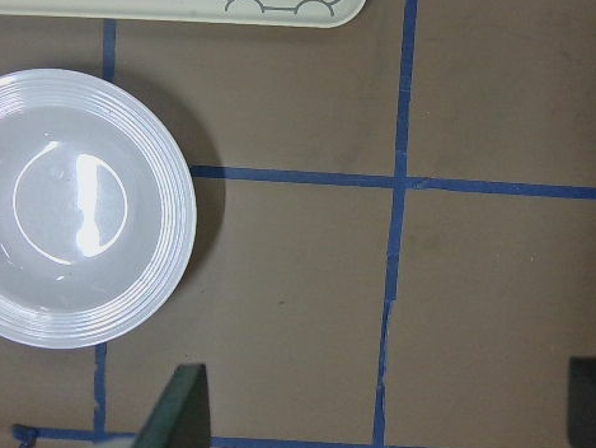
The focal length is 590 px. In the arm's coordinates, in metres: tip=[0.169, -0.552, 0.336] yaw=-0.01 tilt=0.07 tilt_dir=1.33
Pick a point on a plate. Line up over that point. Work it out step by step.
Plate: pixel (65, 208)
Going straight down, the gripper lands at: (349, 212)
Offset right in the picture ≈ -0.236 m
Offset up in the picture ≈ 0.010 m
Picture right, in the arm's axes = (cos(yaw), sin(yaw)) = (cos(-0.01), sin(-0.01)) = (1.000, -0.010)
Picture up, in the arm's axes = (-sin(yaw), cos(yaw)) = (0.010, 1.000)
Move = offset right × picture right + offset up × picture up = -0.236 × (1.000, -0.010) + 0.010 × (0.010, 1.000) = (-0.236, 0.012) m
Target = tip + move = (0.169, -0.552) + (-0.236, 0.012) = (-0.067, -0.540) m
Distance to move = √((-0.236)² + 0.012²) = 0.236 m
Lined up already (within 0.02 m)? 0.236 ≥ 0.02, so no
